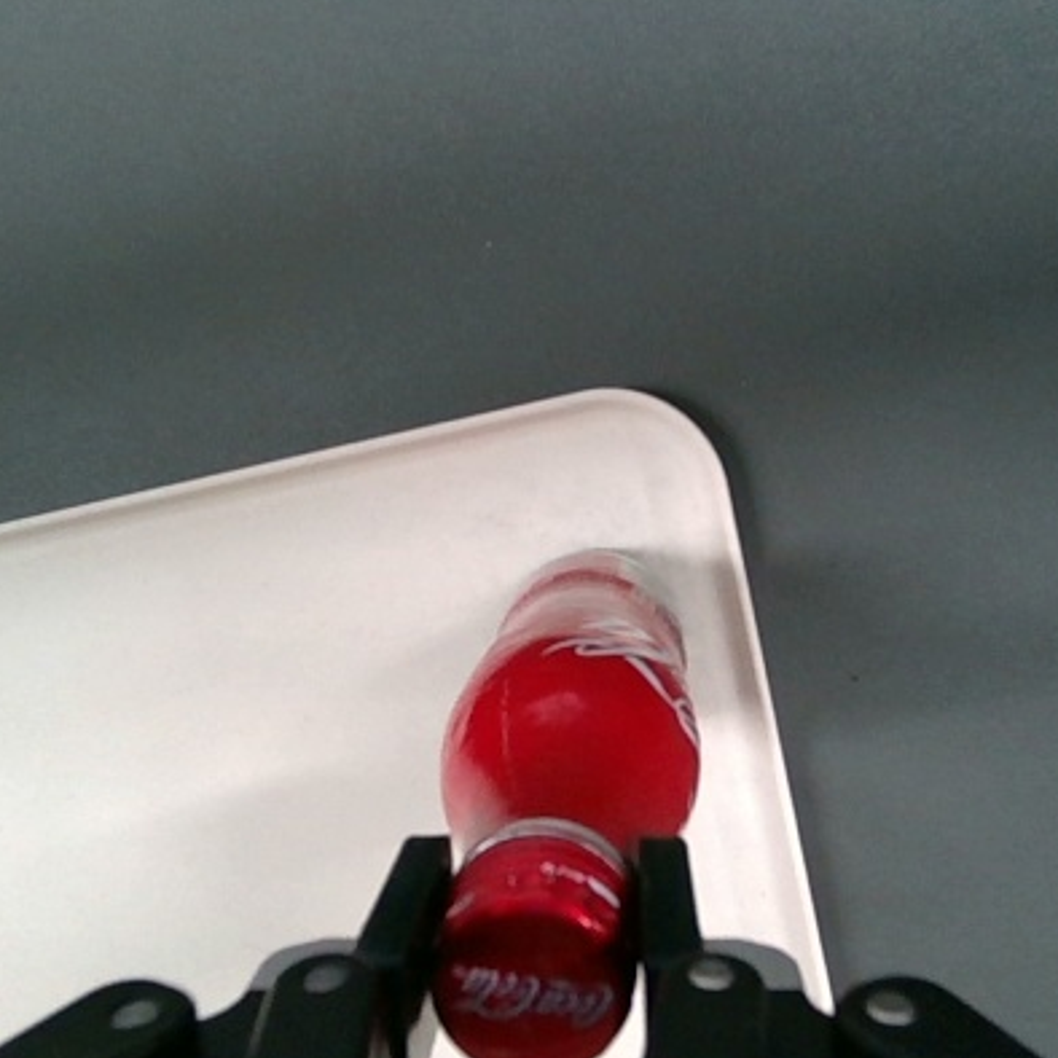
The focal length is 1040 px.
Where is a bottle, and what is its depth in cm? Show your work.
Location: (567, 761)
Endpoints: (448, 809), (686, 818)
Size in the image = √((686 - 448)² + (818 - 809)²) = 238 px
True size ≈ 4.3 cm
Distance = focal length · true size / size in the image = 1040 · 4.3 / 238 = 18.8 cm
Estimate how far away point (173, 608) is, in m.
0.317
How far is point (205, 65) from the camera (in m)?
0.296
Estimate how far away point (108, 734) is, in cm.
32.4
